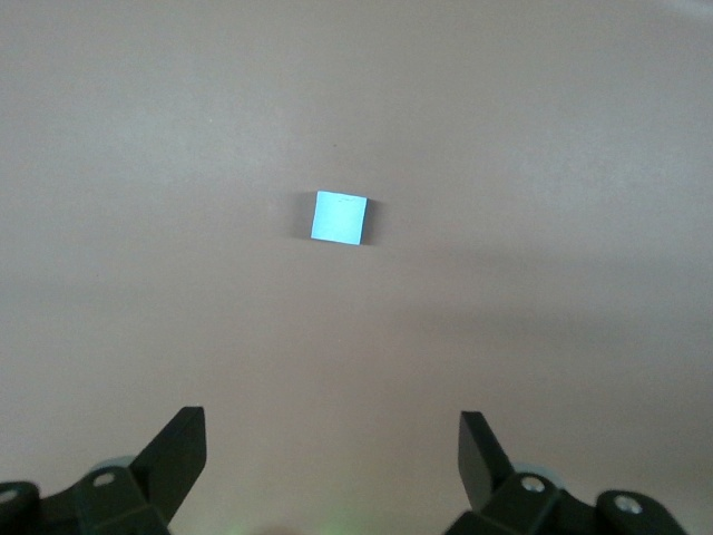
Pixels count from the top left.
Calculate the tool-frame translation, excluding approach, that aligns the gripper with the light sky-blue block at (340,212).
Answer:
left: 15 millimeters, up: 103 millimeters
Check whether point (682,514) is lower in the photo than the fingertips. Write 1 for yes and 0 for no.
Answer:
1
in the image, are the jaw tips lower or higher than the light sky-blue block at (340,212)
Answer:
lower
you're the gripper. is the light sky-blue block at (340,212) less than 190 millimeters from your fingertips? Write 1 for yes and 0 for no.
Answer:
0
